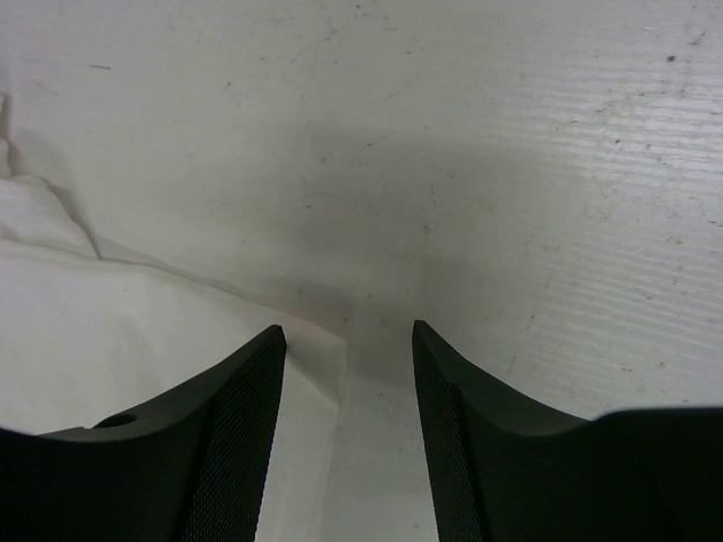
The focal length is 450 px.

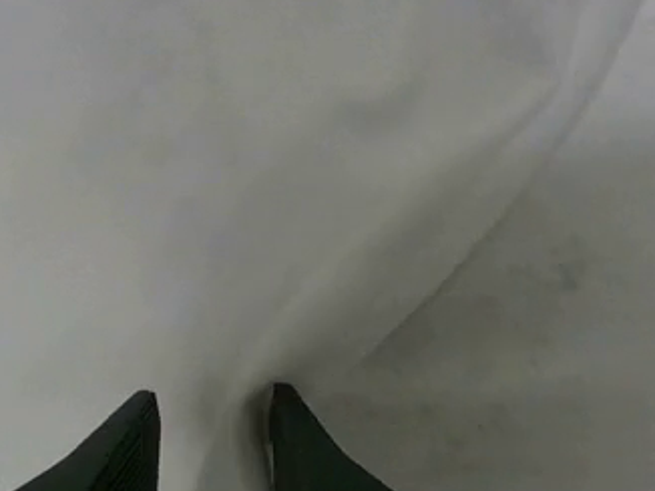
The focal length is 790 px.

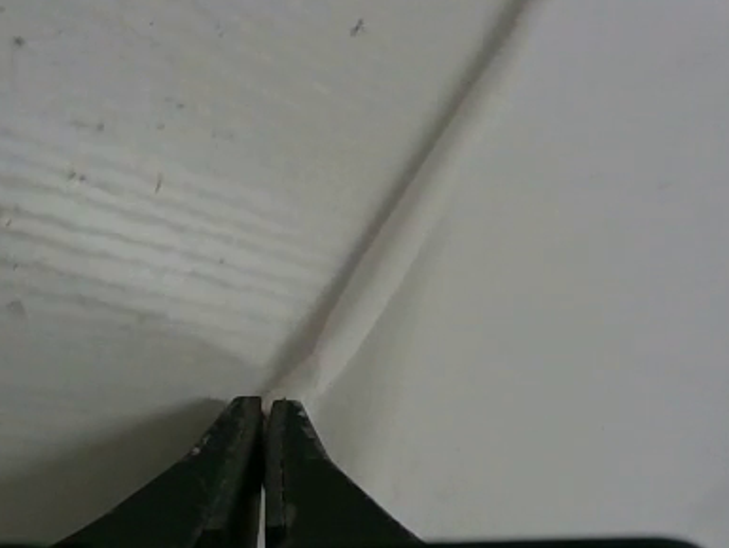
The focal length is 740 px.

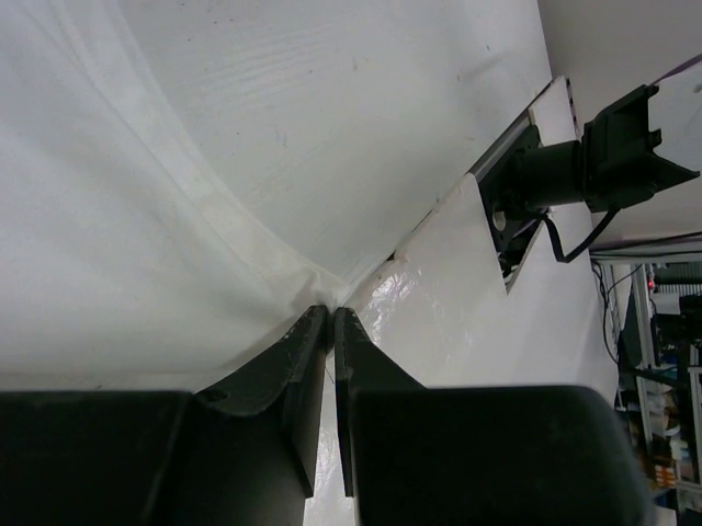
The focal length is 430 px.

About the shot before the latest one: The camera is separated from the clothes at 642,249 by 25.8 cm.
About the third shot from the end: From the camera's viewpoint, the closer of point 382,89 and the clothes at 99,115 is point 382,89.
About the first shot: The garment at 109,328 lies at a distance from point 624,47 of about 21.4 cm.
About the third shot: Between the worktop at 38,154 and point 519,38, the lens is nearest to the worktop at 38,154.
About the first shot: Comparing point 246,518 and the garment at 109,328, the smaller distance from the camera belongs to point 246,518.
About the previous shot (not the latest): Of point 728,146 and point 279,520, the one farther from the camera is point 728,146.
